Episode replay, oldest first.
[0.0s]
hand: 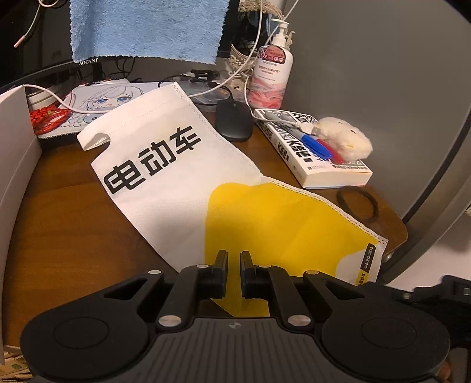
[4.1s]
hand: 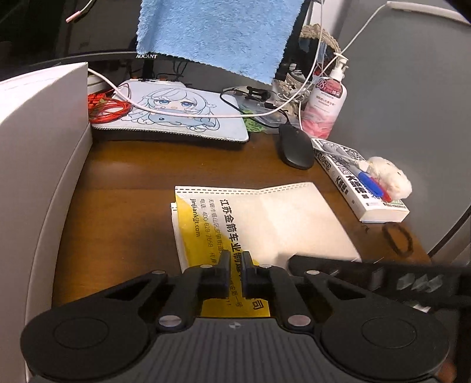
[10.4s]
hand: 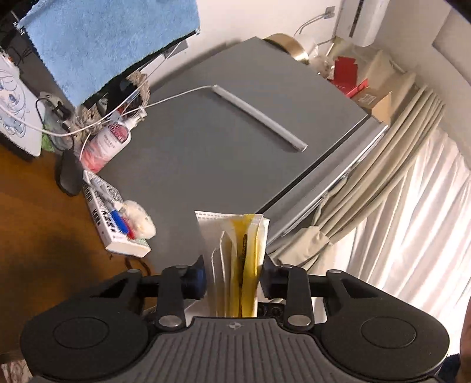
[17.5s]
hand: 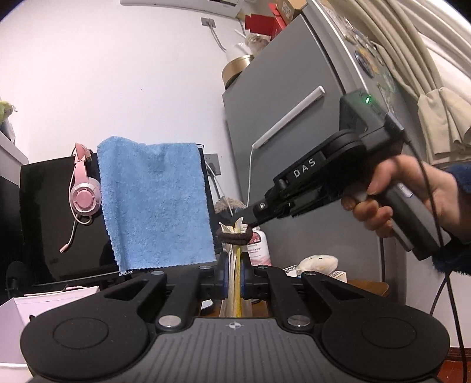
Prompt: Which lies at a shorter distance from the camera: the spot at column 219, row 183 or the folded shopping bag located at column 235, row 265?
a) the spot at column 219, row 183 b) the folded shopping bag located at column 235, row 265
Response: b) the folded shopping bag located at column 235, row 265

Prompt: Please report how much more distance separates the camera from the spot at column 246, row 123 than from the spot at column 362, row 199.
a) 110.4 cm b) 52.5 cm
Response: b) 52.5 cm

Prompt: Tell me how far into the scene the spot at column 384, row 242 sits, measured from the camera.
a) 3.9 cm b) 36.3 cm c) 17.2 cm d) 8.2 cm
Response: b) 36.3 cm

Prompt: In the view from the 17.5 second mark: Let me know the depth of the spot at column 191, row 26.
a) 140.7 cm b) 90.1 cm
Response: b) 90.1 cm

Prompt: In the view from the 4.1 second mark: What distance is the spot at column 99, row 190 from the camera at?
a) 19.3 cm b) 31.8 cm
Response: a) 19.3 cm

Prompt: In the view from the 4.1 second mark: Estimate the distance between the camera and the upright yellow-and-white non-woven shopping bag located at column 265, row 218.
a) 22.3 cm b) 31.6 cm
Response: a) 22.3 cm

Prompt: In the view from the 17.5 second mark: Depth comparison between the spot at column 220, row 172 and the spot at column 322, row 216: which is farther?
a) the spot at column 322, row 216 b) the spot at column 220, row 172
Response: b) the spot at column 220, row 172

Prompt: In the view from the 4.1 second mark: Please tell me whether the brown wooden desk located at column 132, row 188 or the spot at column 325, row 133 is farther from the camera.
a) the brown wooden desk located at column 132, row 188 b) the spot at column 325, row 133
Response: b) the spot at column 325, row 133

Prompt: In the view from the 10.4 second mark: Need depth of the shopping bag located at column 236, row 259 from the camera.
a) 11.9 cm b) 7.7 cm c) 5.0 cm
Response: a) 11.9 cm

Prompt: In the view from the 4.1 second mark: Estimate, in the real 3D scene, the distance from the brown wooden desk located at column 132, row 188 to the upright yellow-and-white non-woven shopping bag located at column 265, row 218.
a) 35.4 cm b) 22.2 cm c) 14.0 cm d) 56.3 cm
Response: c) 14.0 cm

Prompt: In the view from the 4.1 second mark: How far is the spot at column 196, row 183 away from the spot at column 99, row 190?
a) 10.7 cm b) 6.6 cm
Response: a) 10.7 cm

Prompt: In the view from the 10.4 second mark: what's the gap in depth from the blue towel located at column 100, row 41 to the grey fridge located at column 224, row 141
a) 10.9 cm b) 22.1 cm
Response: b) 22.1 cm

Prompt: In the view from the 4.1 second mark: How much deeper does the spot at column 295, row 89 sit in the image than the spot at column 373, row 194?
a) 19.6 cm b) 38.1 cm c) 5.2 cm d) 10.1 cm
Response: a) 19.6 cm

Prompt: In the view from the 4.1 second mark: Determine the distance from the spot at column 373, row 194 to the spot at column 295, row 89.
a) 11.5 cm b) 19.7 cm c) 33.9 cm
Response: c) 33.9 cm

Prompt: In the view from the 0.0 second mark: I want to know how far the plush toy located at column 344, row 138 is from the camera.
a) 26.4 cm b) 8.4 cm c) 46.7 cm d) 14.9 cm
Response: a) 26.4 cm

